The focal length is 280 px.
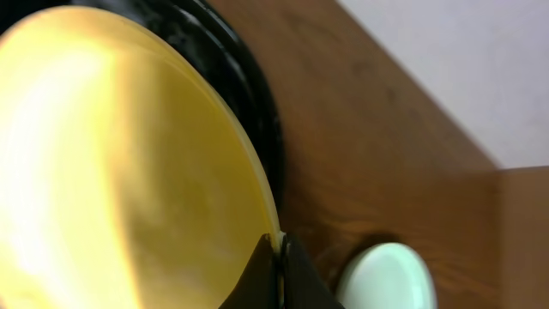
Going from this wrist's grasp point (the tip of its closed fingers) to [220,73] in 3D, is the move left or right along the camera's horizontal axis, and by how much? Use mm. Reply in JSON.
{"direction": "left", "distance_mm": 57}

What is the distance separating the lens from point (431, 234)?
1.591 ft

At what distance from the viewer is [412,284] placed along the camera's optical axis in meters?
0.43

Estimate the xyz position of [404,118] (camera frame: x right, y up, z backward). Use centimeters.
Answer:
(23.9, 6.2, -50.0)

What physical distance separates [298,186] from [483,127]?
50.8cm

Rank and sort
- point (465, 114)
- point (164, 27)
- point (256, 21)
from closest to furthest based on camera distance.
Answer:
point (164, 27)
point (256, 21)
point (465, 114)

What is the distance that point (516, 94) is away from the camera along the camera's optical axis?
504 millimetres

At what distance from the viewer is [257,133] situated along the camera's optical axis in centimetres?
32.1

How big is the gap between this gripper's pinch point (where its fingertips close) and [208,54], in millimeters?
262

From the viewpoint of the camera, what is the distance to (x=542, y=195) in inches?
24.01

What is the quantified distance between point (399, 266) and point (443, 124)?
1.059ft

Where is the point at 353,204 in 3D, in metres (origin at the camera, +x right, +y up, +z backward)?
(0.117, -0.073, -0.397)

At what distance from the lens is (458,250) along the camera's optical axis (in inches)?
20.69

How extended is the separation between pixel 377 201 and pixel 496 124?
0.38m

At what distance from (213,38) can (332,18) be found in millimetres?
225

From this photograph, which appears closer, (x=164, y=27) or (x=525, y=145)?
(x=164, y=27)

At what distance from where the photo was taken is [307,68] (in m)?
0.39

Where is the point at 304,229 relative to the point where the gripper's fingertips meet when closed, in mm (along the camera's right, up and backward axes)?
(40, -59, -249)

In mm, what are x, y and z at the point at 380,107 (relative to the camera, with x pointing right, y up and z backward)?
(183, 77, -468)

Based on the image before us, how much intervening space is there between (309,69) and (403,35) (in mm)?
208

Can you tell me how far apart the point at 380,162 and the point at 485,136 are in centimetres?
36.7

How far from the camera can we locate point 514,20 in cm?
39.7

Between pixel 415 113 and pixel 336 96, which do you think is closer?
pixel 336 96

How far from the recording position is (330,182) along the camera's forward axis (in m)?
0.38

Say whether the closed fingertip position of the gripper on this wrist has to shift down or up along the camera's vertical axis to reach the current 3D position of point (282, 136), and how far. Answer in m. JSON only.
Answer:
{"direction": "up", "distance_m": 0.056}

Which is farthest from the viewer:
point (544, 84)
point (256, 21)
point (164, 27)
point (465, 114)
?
point (465, 114)

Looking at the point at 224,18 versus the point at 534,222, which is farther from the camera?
the point at 534,222
